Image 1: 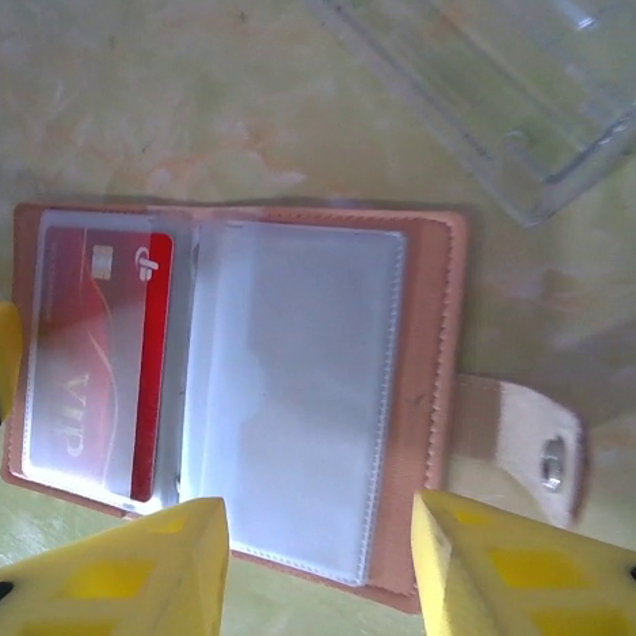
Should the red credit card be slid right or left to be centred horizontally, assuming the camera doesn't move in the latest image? right
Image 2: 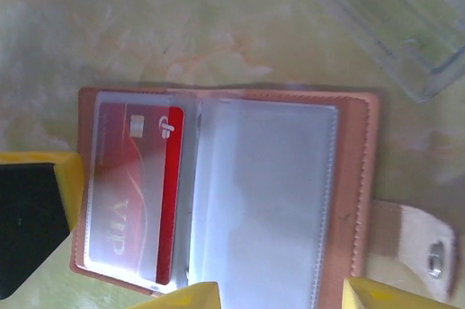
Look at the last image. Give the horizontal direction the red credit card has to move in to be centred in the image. right
